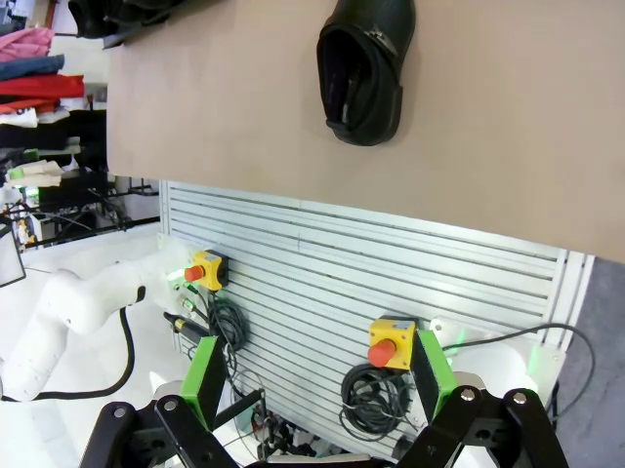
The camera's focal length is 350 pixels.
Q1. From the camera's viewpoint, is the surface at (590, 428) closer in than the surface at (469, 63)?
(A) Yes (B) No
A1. B

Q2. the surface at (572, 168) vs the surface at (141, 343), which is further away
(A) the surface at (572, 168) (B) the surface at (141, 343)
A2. B

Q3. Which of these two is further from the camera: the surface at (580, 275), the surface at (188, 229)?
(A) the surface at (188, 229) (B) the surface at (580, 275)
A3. A

